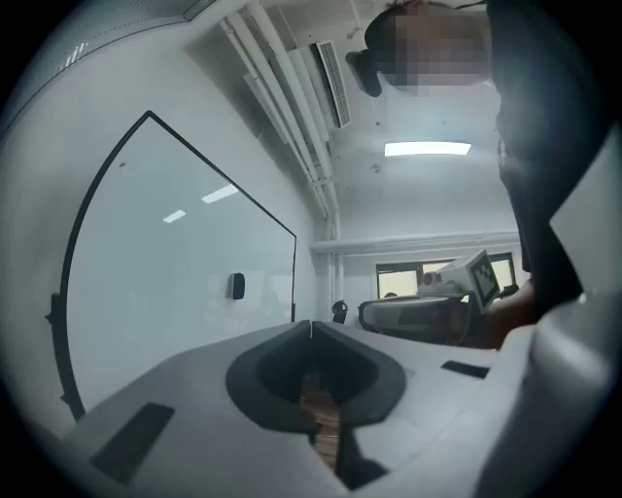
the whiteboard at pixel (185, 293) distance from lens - 0.42 m.
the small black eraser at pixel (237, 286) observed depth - 0.62 m.
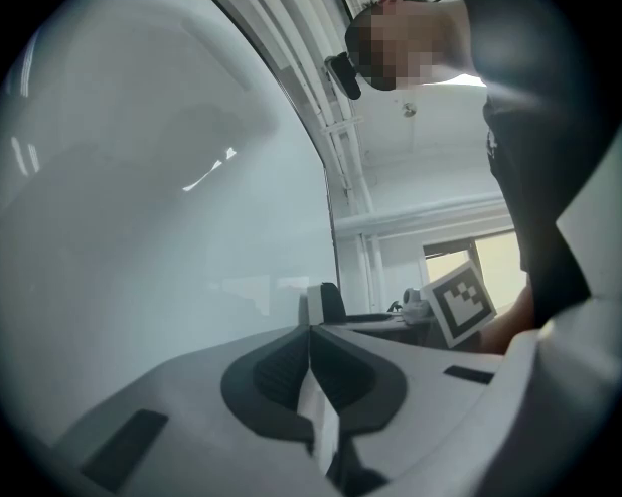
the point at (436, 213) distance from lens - 1.47 m.
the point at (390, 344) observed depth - 0.07 m.
